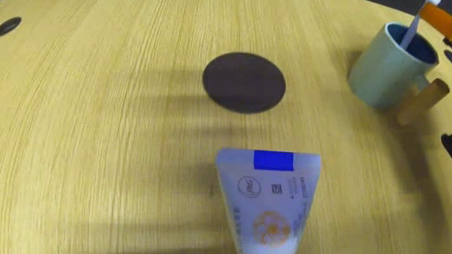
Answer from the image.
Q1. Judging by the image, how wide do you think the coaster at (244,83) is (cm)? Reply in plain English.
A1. For the coaster at (244,83), the width is 10.4cm.

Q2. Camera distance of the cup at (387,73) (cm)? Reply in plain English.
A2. The cup at (387,73) has a depth from the camera of 29.6cm.

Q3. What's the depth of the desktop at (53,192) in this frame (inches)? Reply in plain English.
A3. Seen from the camera, the desktop at (53,192) lies at a depth of 8.6in.

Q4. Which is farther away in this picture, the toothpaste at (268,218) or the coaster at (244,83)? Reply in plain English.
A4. Measured from the camera, the farther of the toothpaste at (268,218) and the coaster at (244,83) is the coaster.

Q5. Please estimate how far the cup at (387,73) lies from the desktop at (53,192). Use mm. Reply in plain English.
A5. Between the cup at (387,73) and the desktop at (53,192), the distance is 392mm.

